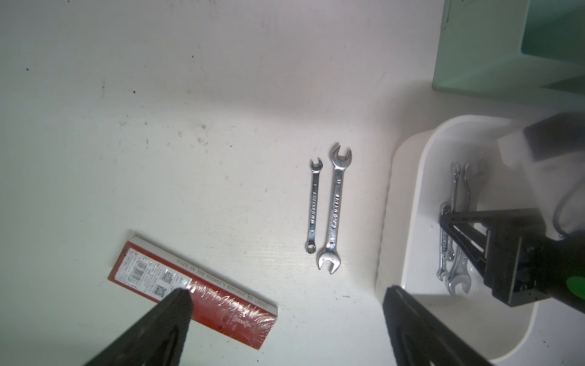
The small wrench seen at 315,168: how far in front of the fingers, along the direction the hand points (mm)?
166 mm in the pointing direction.
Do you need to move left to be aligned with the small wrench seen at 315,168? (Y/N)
N
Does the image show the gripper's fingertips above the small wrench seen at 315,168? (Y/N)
N.
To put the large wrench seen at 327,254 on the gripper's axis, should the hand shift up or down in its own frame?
It's down in the gripper's frame.
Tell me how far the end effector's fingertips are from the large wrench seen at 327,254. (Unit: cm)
It's 17.7 cm.
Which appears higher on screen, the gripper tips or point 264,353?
The gripper tips are higher in the image.
